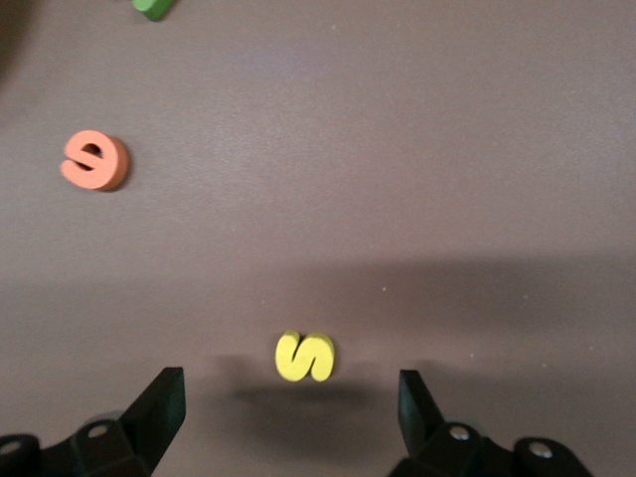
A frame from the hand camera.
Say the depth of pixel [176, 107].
The depth is 17.0 cm.
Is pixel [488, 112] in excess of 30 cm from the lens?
No.
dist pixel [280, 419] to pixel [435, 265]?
Roughly 9.7 cm.
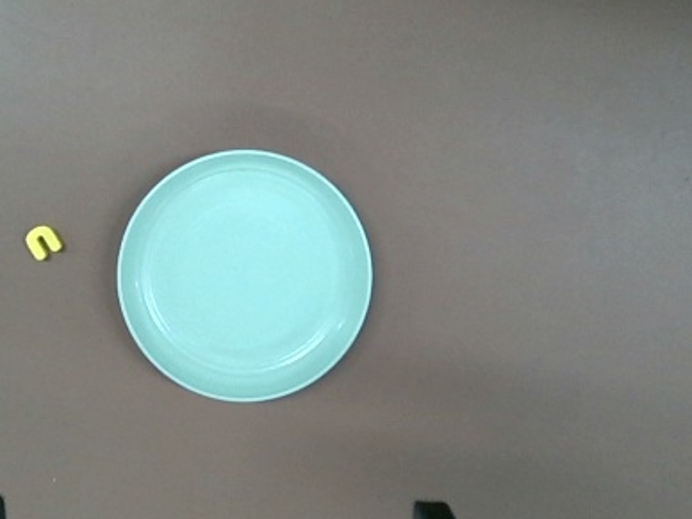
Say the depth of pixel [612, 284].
The depth is 60.3 cm.
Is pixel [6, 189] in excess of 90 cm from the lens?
No.
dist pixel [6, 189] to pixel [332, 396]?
Roughly 31.6 cm.
